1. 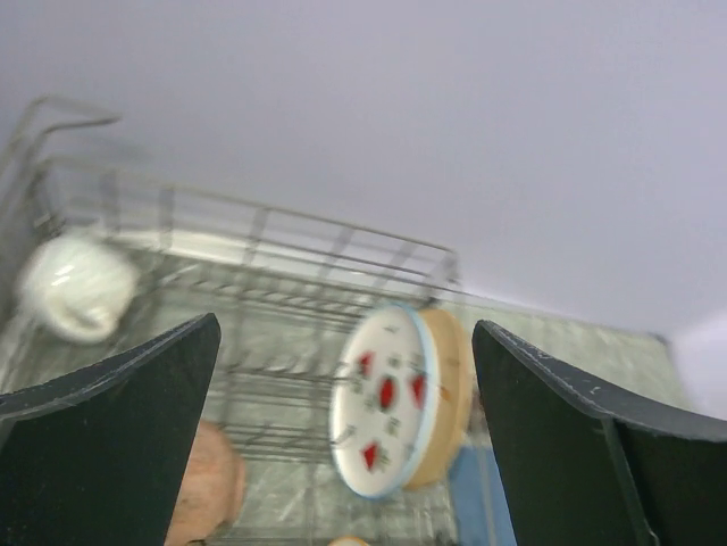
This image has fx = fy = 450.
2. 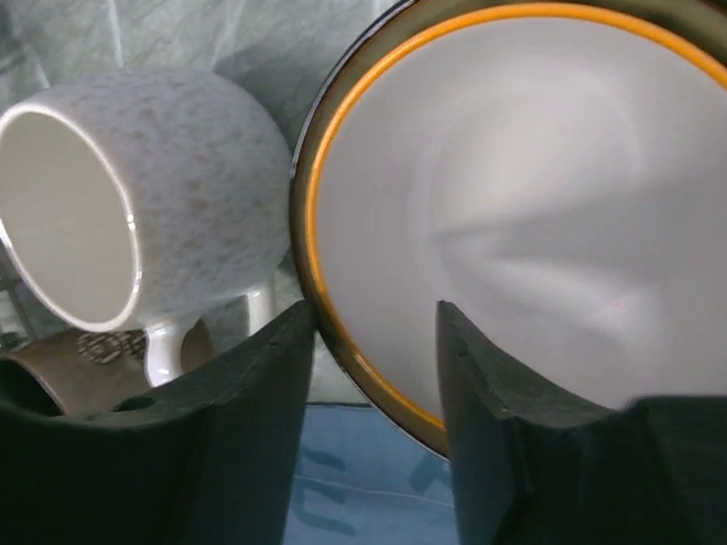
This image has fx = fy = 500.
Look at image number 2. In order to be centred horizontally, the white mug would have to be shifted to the right.
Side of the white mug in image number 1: left.
